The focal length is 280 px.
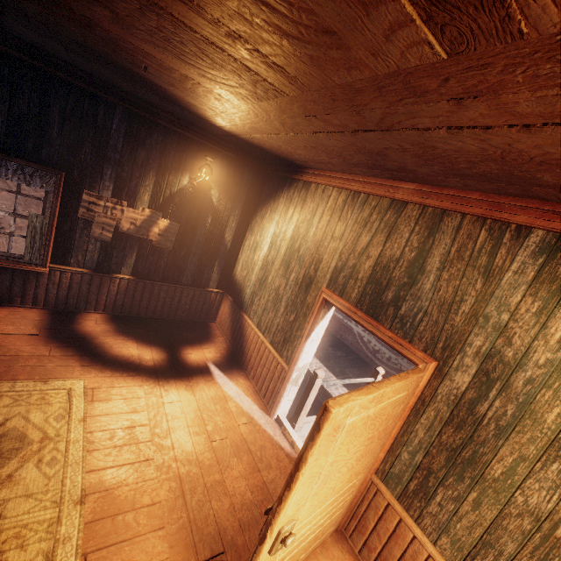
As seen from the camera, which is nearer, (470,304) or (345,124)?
(345,124)

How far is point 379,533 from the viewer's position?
9.56 feet

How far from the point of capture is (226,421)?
4.18 m

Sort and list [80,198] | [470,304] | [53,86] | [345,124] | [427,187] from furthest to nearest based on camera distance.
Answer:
[80,198] → [53,86] → [427,187] → [470,304] → [345,124]

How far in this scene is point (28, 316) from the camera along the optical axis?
4738 millimetres

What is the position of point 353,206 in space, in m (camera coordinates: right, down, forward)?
(1.04, -1.05, 3.98)

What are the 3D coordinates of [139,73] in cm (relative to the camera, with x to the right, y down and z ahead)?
(-153, -225, 304)

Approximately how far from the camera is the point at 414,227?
3.19 m

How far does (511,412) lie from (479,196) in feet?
6.17

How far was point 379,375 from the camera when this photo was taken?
541 centimetres

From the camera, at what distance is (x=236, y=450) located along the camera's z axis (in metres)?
3.78

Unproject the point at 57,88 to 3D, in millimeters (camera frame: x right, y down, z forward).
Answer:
(-3265, -2803, 4105)

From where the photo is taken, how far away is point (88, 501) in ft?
8.71

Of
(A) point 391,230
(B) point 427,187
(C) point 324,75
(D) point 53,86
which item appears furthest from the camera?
(D) point 53,86

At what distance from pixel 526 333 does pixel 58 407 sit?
16.2 feet

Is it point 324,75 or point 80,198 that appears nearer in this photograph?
point 324,75

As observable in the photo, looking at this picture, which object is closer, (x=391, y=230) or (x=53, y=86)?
(x=391, y=230)

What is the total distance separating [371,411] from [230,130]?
4092 millimetres

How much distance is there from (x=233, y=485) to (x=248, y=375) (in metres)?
2.15

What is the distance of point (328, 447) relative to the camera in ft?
6.00

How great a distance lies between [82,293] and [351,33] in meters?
5.87

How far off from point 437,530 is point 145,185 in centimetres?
616

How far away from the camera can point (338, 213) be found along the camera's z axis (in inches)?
165
